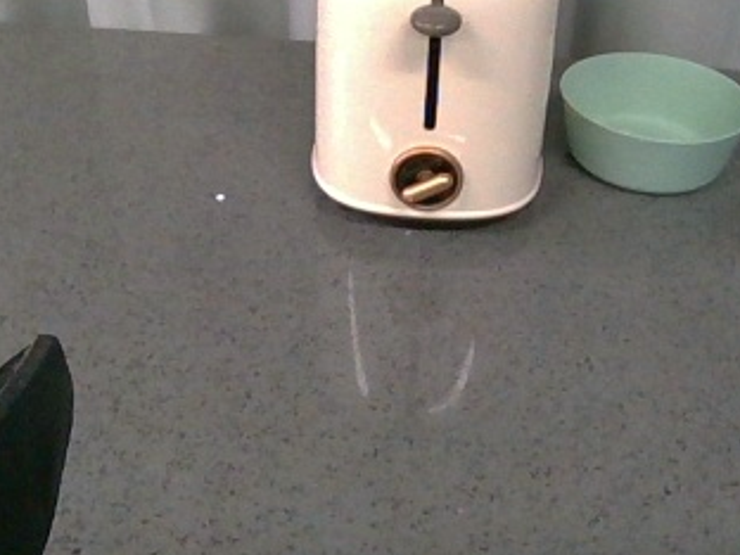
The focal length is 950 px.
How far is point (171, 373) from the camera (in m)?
0.45
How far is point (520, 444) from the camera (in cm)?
41.3
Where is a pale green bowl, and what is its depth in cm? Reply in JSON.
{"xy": [653, 110], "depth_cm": 65.9}
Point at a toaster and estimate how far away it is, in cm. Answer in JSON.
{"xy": [437, 15], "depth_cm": 45.5}
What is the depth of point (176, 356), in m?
0.46
